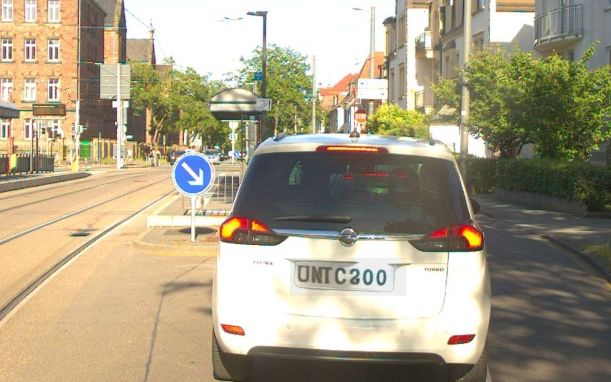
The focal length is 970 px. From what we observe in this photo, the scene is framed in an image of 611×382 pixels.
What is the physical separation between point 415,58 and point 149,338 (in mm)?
60208

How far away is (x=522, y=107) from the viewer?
29931 millimetres

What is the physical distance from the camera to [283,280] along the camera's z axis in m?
5.90

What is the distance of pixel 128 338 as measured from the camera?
8038 mm

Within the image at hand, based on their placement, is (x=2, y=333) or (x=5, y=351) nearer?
(x=5, y=351)

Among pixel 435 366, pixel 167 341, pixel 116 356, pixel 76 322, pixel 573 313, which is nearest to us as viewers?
pixel 435 366

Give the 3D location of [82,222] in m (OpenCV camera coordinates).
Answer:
(-4.75, 0.63, 20.77)

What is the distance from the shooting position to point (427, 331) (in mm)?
5776

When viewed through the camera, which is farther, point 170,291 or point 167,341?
point 170,291

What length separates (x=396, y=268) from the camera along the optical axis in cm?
589

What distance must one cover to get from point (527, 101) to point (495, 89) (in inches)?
171

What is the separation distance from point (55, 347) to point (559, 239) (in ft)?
39.4

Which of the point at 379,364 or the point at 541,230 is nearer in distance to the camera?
the point at 379,364

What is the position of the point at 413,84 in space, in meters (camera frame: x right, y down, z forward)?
(7.45, -7.00, 66.82)

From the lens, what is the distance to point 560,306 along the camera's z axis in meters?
10.4

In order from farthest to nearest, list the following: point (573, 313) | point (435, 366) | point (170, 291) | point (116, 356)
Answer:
point (170, 291) > point (573, 313) > point (116, 356) > point (435, 366)

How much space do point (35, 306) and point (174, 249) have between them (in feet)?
16.4

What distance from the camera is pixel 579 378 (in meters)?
7.02

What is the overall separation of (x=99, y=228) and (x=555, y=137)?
1524cm

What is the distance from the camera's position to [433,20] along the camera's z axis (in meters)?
65.9

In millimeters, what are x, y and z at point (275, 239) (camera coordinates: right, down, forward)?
(-180, 282, 5912)

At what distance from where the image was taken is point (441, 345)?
579cm

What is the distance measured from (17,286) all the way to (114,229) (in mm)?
8110
